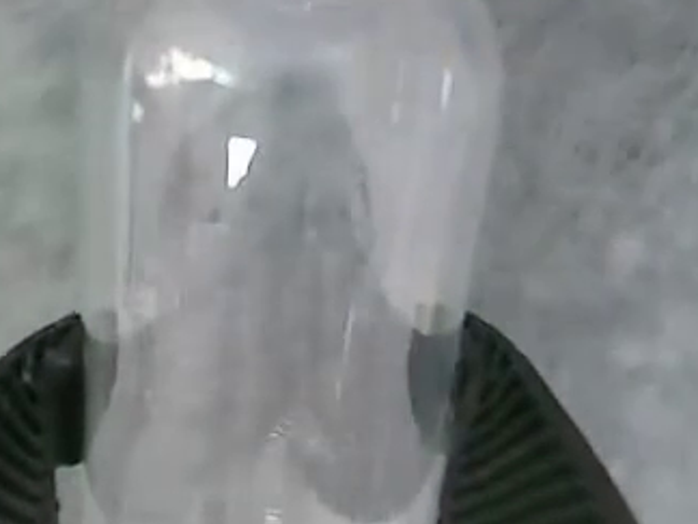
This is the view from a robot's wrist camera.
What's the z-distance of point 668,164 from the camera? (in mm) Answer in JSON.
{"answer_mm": 208}
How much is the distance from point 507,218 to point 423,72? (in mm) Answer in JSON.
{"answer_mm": 44}
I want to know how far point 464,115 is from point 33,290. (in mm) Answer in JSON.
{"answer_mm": 97}
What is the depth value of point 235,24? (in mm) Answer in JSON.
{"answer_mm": 169}
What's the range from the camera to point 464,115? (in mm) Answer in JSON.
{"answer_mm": 192}
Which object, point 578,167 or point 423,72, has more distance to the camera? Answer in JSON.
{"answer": "point 578,167"}
